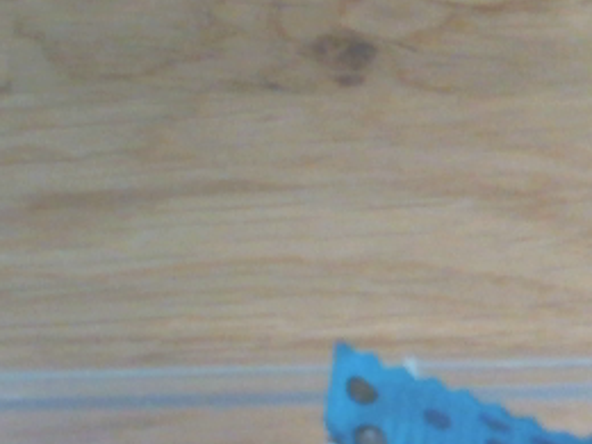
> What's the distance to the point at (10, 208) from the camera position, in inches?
10.2
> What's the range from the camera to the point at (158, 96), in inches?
10.4
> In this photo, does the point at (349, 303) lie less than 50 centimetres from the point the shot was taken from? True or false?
True.
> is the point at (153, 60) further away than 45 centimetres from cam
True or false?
False.
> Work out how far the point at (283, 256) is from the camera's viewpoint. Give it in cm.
25.5
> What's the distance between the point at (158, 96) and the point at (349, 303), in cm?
5.4
